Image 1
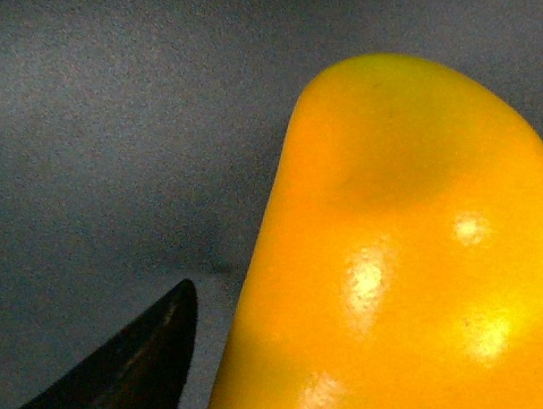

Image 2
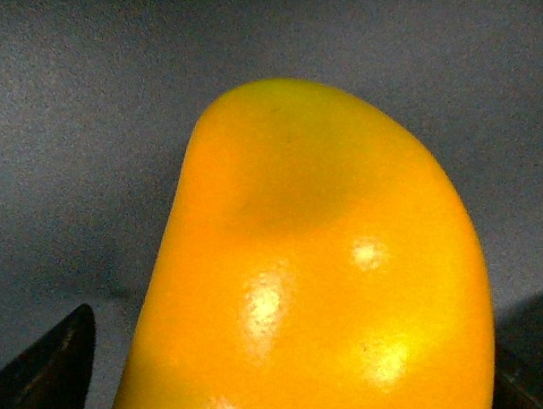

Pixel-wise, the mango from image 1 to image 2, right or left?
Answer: left
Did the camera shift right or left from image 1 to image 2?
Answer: right
